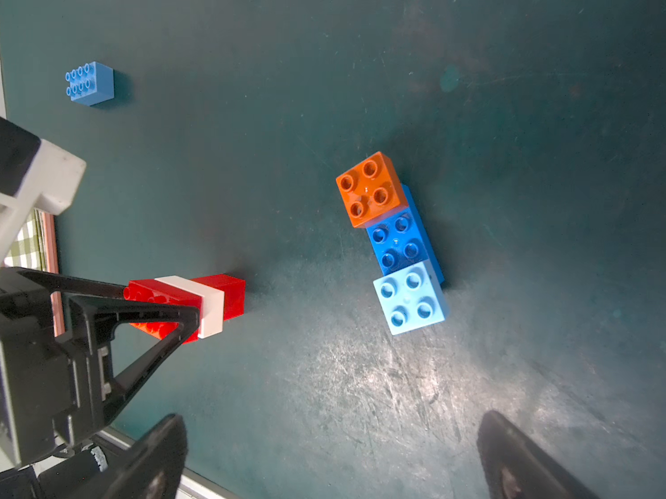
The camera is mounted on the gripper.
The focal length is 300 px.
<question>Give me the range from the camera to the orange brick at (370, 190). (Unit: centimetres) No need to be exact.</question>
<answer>~18 centimetres</answer>
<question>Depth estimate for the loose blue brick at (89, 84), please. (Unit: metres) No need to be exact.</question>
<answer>~0.36 metres</answer>
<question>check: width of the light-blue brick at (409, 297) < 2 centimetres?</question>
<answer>no</answer>
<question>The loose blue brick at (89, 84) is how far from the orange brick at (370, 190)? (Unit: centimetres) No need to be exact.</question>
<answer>~39 centimetres</answer>
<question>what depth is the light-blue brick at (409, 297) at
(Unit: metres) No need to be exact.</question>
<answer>~0.17 metres</answer>
